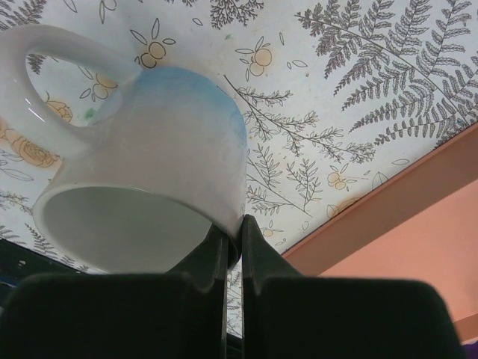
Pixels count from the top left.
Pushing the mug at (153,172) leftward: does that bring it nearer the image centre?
No
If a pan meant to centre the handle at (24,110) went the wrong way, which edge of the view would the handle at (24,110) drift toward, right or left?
Left
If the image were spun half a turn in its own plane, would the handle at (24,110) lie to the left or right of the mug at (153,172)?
Right
